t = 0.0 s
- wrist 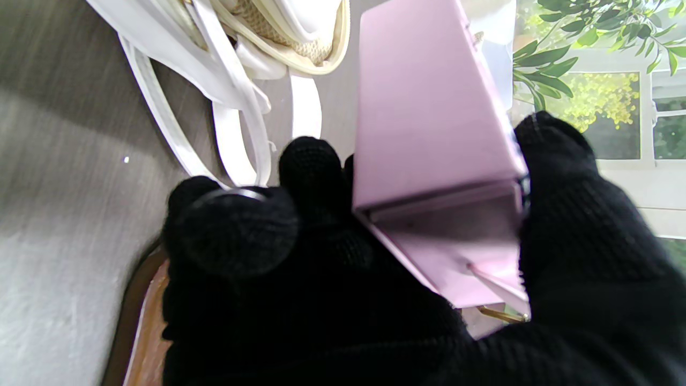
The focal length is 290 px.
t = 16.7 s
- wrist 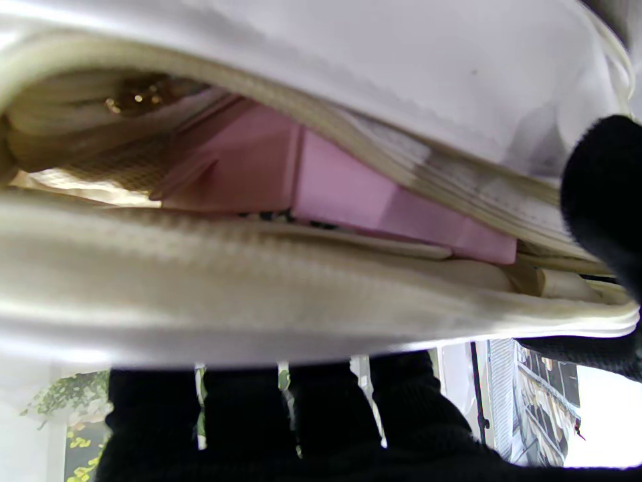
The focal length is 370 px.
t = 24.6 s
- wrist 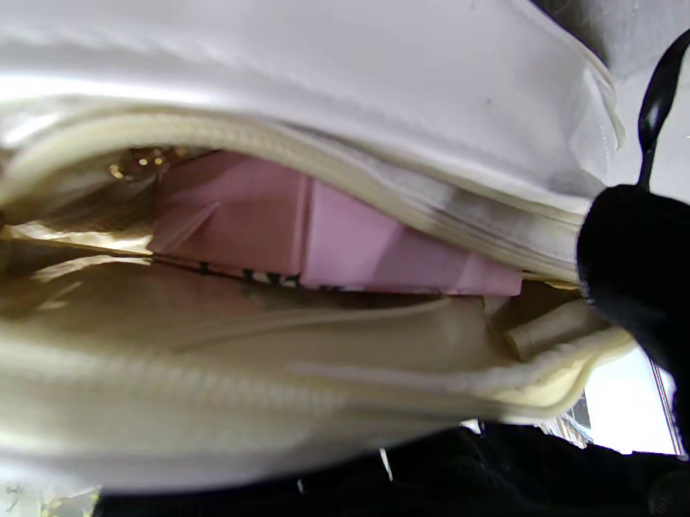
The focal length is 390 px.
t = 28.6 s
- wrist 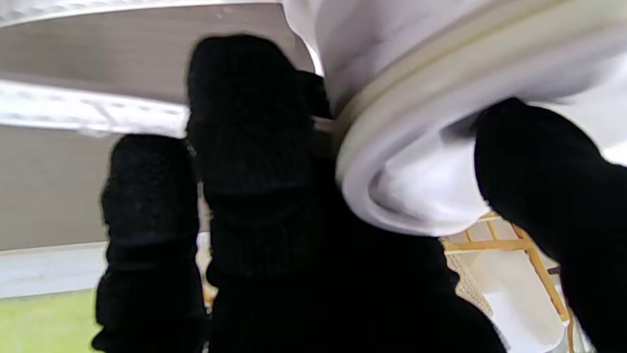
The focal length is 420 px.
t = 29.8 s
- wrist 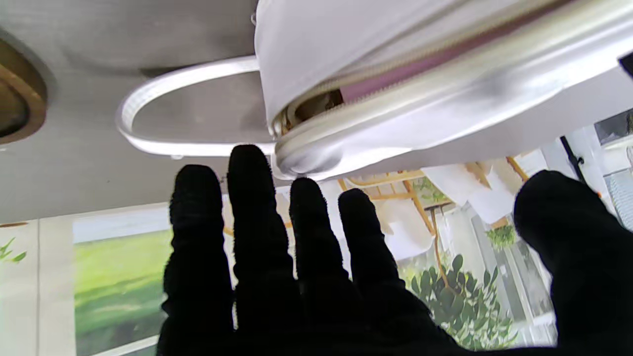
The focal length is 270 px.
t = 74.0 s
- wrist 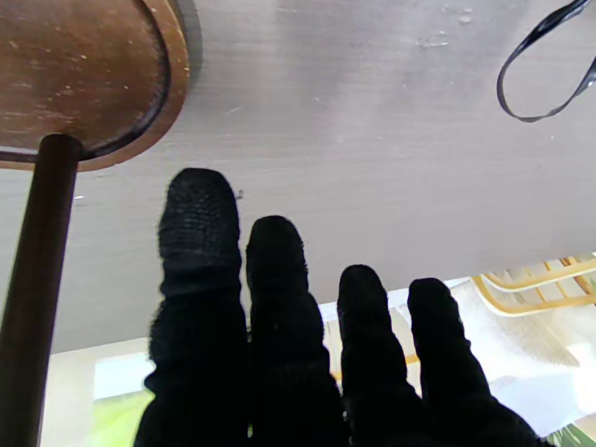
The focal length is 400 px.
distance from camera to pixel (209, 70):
7.5 inches
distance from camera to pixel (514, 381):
20.6 inches
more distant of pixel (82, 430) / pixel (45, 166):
pixel (82, 430)
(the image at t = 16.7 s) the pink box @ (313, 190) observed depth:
2.9 inches
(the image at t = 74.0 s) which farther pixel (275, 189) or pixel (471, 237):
pixel (471, 237)
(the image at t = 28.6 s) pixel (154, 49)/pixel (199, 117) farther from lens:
pixel (154, 49)
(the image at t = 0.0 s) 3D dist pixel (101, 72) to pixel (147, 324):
5.3 inches
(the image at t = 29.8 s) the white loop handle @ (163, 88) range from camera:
7.1 inches
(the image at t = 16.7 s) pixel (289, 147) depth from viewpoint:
2.9 inches
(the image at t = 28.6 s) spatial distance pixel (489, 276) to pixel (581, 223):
23.2 inches
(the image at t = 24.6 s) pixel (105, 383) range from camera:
2.1 inches
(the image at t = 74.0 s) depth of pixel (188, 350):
3.7 inches
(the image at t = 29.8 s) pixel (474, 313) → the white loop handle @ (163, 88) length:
34.6 inches
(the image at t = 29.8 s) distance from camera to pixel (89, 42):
5.4 inches
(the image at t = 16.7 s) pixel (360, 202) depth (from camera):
3.2 inches
